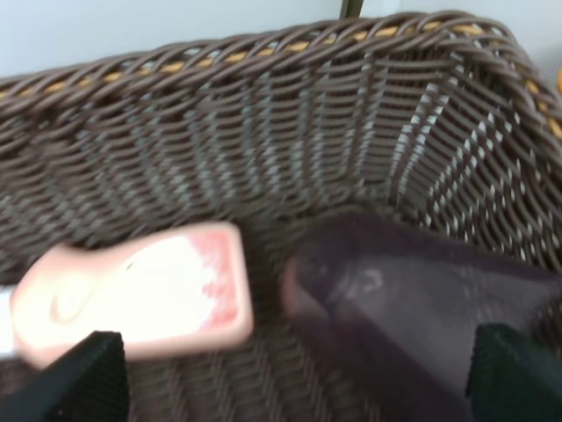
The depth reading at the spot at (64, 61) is 33.5 cm.
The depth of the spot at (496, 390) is 10.5 cm.
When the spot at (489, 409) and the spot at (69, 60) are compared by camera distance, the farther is the spot at (69, 60).
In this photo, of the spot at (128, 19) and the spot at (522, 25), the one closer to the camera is the spot at (128, 19).
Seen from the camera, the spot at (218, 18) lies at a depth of 33.7 cm.
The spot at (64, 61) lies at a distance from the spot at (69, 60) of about 0.3 cm.
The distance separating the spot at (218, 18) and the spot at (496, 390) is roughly 29.0 cm.
